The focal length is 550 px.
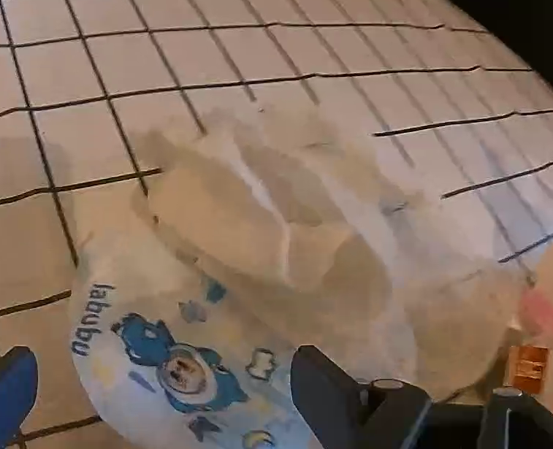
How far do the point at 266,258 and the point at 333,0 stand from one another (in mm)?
270

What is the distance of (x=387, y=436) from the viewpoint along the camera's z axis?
8.2 centimetres

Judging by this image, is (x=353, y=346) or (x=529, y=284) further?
(x=529, y=284)

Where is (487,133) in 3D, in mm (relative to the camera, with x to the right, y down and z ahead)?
(148, -61, 357)

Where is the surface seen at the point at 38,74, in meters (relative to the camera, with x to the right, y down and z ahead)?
(-0.115, -0.075, 0.244)

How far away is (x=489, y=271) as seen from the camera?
273 mm

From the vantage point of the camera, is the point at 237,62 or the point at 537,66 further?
the point at 537,66

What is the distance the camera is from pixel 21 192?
207mm

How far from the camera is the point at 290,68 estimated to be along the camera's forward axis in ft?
1.028

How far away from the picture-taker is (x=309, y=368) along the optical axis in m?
0.130

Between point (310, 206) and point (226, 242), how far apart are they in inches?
1.30

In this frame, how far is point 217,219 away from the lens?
19.0 centimetres

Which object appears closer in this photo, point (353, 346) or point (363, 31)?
point (353, 346)

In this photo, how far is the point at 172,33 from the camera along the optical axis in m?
0.294

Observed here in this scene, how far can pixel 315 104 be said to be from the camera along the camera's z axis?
0.302m

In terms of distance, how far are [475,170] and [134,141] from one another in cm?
20.9

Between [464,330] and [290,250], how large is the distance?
10.7 centimetres
